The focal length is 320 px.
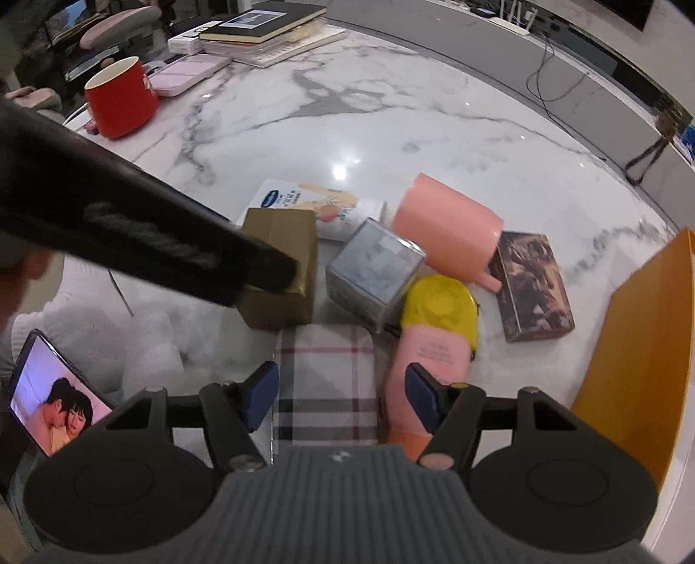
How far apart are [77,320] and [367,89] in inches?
16.53

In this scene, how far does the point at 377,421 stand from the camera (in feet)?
0.619

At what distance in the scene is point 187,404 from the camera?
8.2 cm

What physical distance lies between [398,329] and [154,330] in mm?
164

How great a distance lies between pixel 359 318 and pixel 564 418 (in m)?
0.164

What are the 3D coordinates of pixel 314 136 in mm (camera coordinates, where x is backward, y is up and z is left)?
(-315, 164, 29)

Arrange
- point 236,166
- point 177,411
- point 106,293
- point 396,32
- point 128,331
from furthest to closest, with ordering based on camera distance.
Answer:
point 396,32 → point 236,166 → point 106,293 → point 128,331 → point 177,411

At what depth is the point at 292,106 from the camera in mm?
344

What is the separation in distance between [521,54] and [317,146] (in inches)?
58.28

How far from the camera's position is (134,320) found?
0.210 m

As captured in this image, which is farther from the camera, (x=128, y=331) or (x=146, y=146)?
(x=146, y=146)

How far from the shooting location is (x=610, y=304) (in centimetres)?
22.9

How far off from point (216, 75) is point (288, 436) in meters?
0.501

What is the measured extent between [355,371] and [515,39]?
5.454ft

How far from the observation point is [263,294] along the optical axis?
16.9cm

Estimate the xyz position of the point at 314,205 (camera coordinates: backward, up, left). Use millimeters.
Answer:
(-239, 65, 21)

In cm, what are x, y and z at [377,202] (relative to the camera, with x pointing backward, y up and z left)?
(-23.4, 6.6, -2.6)

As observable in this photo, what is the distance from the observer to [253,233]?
0.598 ft

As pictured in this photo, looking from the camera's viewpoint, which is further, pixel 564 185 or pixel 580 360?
pixel 564 185

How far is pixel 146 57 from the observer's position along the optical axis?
112.4 cm

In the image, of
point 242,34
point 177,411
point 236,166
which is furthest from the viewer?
point 242,34

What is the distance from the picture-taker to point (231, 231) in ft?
0.246

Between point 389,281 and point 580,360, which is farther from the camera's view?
point 580,360
